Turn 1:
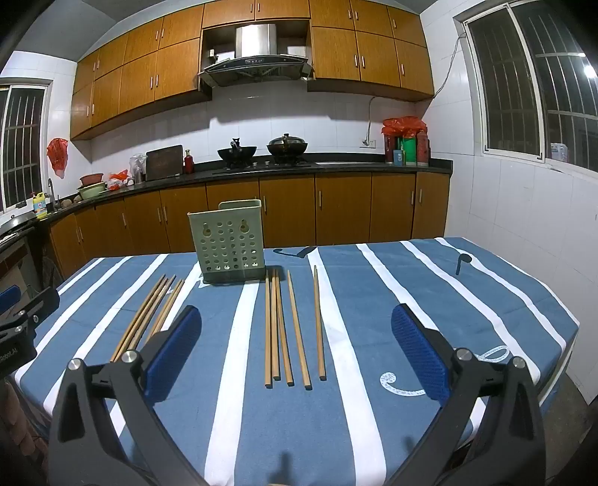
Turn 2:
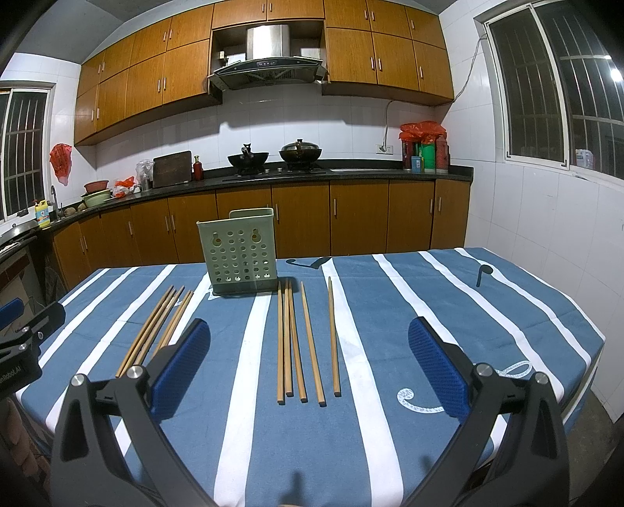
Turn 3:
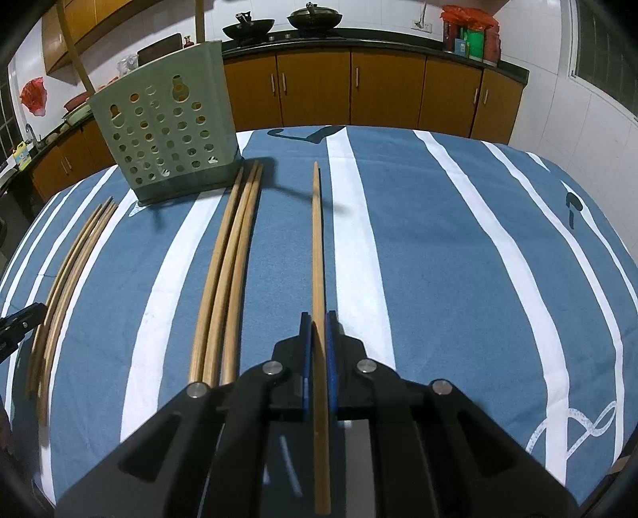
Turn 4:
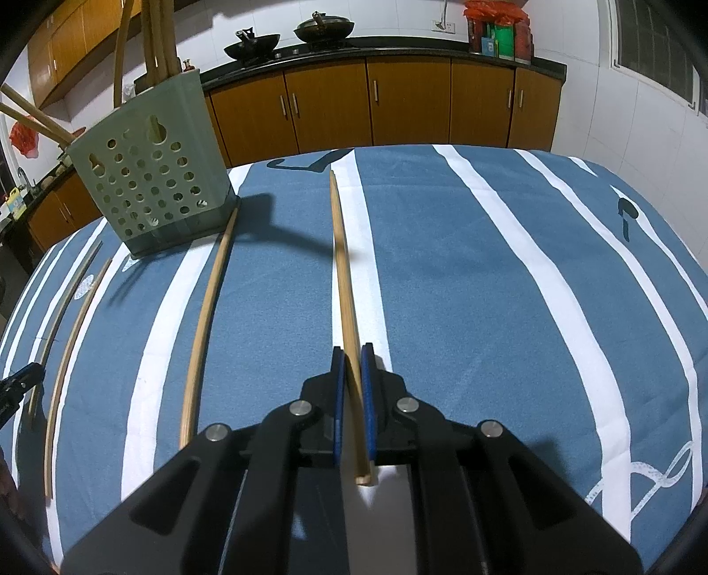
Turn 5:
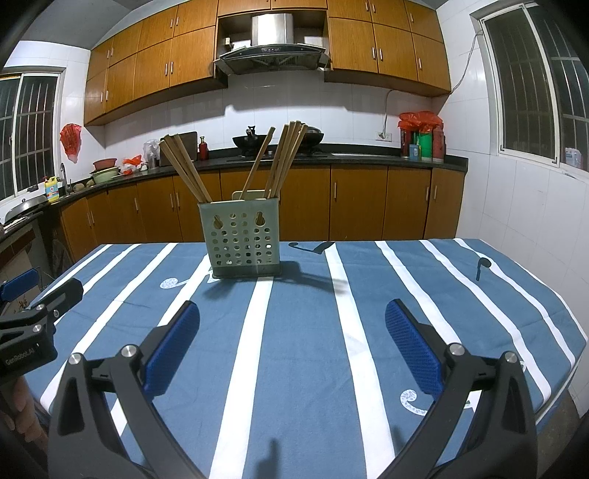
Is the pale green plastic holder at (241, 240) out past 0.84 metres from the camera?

No

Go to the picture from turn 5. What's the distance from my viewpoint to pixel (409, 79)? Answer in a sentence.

It's about 1.34 metres away.

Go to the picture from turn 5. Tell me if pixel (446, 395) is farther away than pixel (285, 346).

No

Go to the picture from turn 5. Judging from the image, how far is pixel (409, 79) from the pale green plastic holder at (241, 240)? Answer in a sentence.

It comes to 1.96 metres.

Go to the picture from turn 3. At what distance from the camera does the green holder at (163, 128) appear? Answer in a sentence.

It's roughly 0.16 metres from the lens.

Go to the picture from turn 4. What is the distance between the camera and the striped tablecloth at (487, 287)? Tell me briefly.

Roughly 0.16 metres.

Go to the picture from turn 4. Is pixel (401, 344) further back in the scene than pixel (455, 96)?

No

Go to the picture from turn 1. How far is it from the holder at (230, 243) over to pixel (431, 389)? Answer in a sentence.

I get 0.39 metres.

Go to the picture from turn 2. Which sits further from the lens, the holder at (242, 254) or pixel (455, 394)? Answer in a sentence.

It's the holder at (242, 254).

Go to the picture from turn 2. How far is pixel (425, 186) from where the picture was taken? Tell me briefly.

Looks like 1.57 metres.

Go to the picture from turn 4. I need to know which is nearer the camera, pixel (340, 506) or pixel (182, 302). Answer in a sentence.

Pixel (340, 506) is closer.

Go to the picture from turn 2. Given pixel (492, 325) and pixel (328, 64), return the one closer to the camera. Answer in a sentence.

Pretty sure it's pixel (492, 325).

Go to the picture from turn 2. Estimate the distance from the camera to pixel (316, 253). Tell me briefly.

Estimated at 1.71 metres.

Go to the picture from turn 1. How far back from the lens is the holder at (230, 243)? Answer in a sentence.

It's 0.41 metres away.

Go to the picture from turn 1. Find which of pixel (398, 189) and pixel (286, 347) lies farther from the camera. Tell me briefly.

Pixel (398, 189), I'd say.

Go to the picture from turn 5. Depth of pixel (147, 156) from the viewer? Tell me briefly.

Approximately 1.82 metres.

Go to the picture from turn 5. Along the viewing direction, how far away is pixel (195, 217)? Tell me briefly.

1.60 metres, roughly.

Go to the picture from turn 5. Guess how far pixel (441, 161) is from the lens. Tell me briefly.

Close to 1.68 metres.

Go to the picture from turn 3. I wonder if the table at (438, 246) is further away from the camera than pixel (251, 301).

Yes

